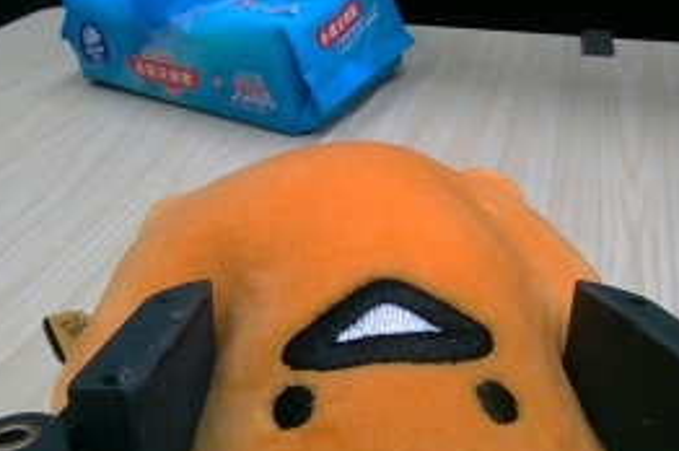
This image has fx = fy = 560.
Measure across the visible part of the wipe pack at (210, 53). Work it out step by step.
True span ~ 21.9 cm
Endpoints: (76, 53), (402, 53)
Span in pixels = 402 - 76 = 326 px
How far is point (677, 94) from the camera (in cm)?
34.6
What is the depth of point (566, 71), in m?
0.376
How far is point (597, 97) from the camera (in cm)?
34.7
